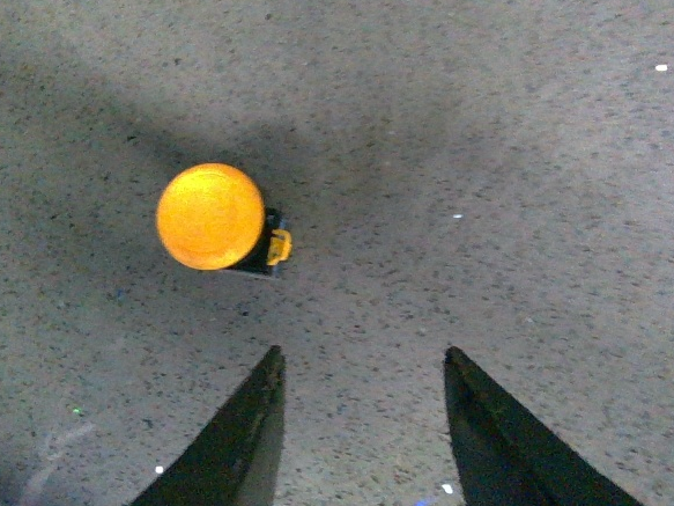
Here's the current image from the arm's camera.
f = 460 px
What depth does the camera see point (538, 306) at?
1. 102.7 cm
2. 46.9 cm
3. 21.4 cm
3. 21.4 cm
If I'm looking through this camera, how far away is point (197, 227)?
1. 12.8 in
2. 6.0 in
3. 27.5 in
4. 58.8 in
2. 6.0 in
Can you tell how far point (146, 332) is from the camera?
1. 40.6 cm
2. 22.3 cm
2. 22.3 cm
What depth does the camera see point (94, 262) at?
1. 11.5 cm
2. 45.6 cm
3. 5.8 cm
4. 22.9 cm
4. 22.9 cm
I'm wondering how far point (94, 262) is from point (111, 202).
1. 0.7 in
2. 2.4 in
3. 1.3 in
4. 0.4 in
3. 1.3 in
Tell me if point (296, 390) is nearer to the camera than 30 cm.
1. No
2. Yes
2. Yes
